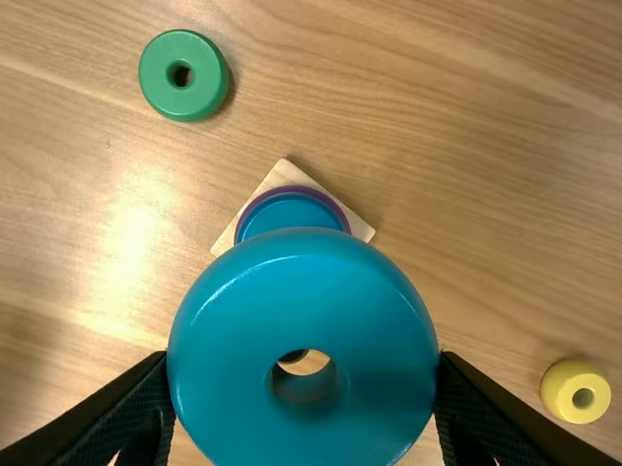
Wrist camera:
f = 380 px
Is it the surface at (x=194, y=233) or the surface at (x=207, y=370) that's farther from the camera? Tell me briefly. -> the surface at (x=194, y=233)
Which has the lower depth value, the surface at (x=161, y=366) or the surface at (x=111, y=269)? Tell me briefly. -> Closer: the surface at (x=161, y=366)
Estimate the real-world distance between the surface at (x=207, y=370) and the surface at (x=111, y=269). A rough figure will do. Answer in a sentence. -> My estimate is 24 centimeters.
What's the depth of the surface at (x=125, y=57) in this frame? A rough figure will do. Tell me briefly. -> Maybe 26 centimeters.
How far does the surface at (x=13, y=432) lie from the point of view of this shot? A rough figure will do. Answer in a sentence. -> It's 30 centimeters away.
